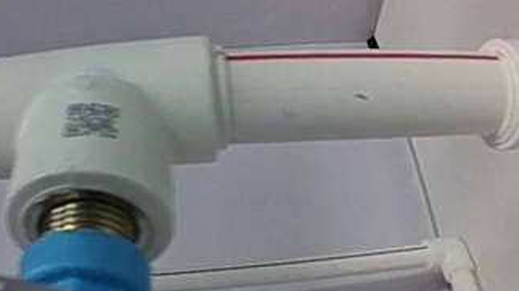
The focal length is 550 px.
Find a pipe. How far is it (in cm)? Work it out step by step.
Position in the image: (296, 95)
Edge pixels: (365, 50), (367, 137)
Size in pixels = sqrt((367 - 365)^2 + (137 - 50)^2) = 87 px
Actual size: about 2.2 cm
Depth = focal length * actual size / size in pixels = 550 * 2.2 / 87 = 13.9 cm
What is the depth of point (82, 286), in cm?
9.8
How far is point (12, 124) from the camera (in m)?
0.128
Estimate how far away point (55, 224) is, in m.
0.107
